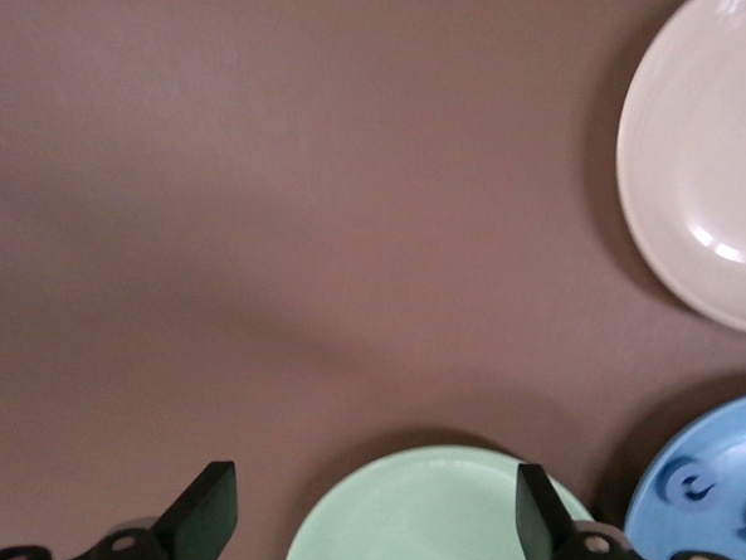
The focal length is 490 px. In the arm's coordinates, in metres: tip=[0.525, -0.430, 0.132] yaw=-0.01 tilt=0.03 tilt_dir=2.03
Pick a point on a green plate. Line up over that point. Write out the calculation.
Green plate: pixel (420, 521)
Where the gripper would land: (393, 394)
Offset right in the picture ≈ 0.015 m
Offset up in the picture ≈ -0.080 m
Picture right, in the arm's axes = (cos(yaw), sin(yaw)) = (cos(-0.01), sin(-0.01)) = (1.000, -0.010)
Picture up, in the arm's axes = (-sin(yaw), cos(yaw)) = (0.010, 1.000)
Move = offset right × picture right + offset up × picture up = 0.015 × (1.000, -0.010) + (-0.080) × (0.010, 1.000) = (0.014, -0.080) m
Goal = tip + move = (0.525, -0.430) + (0.014, -0.080) = (0.539, -0.510) m
Length of the move = √(0.014² + (-0.080)²) = 0.081 m
Lined up already (within 0.02 m)? 0.081 ≥ 0.02, so no
